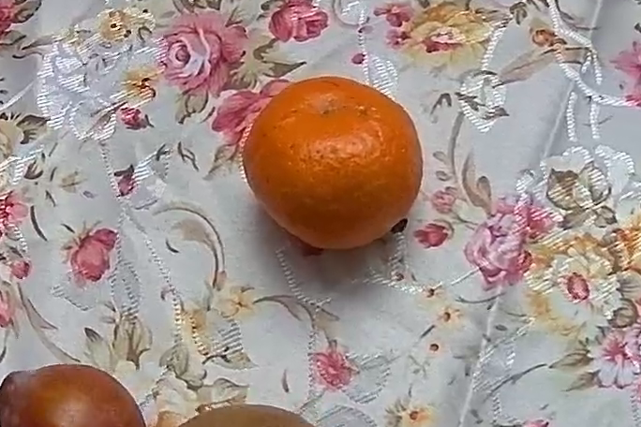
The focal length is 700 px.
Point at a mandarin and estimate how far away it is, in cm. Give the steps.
Location: (333, 155)
Edge pixels: (261, 113), (407, 211)
Apparent size = sqrt((407 - 261)**2 + (211 - 113)**2) = 176 px
True size ~ 4.2 cm
Depth = focal length * true size / apparent size = 700 * 4.2 / 176 = 16.7 cm
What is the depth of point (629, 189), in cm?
17.9
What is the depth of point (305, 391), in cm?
17.8
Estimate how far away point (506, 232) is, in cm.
17.9
